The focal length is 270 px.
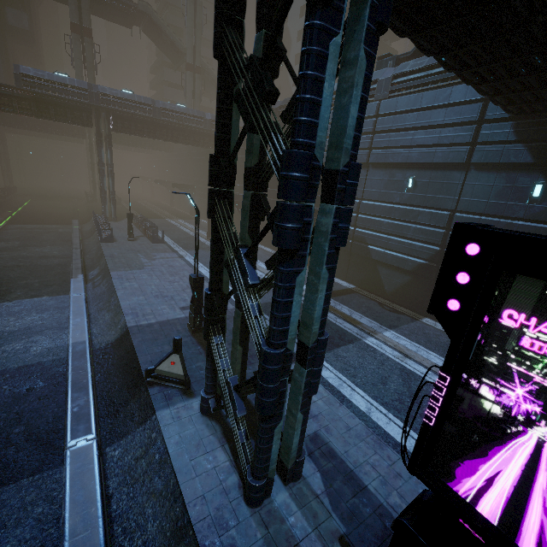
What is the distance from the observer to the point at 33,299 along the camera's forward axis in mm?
14977

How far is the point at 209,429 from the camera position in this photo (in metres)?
7.18

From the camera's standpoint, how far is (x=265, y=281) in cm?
631

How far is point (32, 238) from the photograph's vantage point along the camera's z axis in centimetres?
2619

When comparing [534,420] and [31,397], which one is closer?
[534,420]

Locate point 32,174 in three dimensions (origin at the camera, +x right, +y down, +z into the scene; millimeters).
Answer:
(-61962, -25333, 70188)

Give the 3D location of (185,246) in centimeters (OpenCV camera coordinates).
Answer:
(-821, -250, 2538)

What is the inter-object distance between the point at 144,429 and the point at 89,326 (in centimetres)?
752

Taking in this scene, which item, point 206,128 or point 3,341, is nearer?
point 3,341

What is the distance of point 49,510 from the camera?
604cm

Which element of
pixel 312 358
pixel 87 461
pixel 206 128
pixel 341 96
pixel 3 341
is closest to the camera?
pixel 341 96

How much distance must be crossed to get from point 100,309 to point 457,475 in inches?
619

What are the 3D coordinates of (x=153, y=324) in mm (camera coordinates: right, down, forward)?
(-5193, 2199, 11828)

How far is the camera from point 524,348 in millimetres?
2609

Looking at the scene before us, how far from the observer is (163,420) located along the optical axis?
23.9ft

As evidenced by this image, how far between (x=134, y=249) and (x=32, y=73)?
64.1ft

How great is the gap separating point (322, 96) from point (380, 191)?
621 inches

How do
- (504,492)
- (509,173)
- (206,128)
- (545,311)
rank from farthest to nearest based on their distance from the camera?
(206,128)
(509,173)
(504,492)
(545,311)

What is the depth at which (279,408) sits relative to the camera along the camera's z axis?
499cm

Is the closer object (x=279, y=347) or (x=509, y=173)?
(x=279, y=347)

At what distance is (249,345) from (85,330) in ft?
22.9

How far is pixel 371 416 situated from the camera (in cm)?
820

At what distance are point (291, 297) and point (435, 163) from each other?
1473 cm
